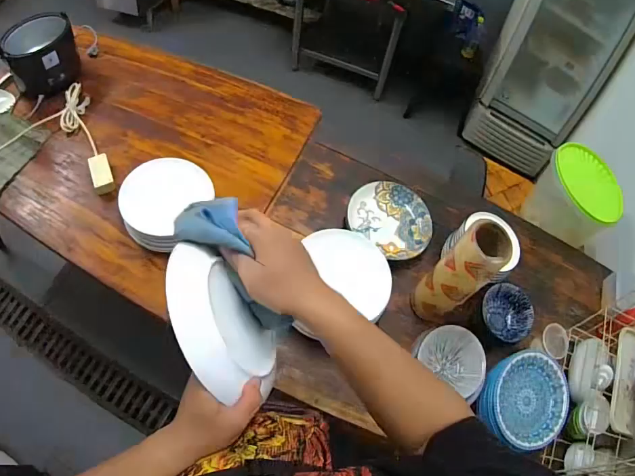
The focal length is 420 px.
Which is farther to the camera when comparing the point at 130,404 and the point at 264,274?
the point at 130,404

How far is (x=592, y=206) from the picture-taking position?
109.6 cm

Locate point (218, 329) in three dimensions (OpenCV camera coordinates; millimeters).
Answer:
(-99, 96, 416)

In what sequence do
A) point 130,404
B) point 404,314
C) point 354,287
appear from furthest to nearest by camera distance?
1. point 130,404
2. point 404,314
3. point 354,287

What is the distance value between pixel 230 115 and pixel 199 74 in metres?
0.221

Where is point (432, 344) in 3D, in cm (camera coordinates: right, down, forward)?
(26.5, 23.9, 89.7)

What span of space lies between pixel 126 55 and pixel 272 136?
0.667 metres

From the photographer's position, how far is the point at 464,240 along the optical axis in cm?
75.8

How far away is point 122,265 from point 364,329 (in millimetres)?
678

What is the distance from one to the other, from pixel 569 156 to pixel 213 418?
1286 millimetres

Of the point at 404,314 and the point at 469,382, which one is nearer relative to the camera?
the point at 469,382

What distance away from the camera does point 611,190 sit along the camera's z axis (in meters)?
1.124

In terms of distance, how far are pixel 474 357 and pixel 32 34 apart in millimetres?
1583

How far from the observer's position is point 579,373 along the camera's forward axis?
92.1cm

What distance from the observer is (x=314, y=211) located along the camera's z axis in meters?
1.082

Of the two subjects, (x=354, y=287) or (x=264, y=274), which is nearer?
(x=264, y=274)

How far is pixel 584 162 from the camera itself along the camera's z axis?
3.822 feet

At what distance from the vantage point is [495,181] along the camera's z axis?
4.548ft

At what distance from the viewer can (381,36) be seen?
2.170 metres

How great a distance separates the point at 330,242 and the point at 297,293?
453 millimetres

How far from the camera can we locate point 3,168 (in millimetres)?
940

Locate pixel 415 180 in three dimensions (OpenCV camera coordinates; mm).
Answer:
(300, -169, 1241)

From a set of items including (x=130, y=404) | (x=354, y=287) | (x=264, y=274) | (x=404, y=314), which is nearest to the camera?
(x=264, y=274)
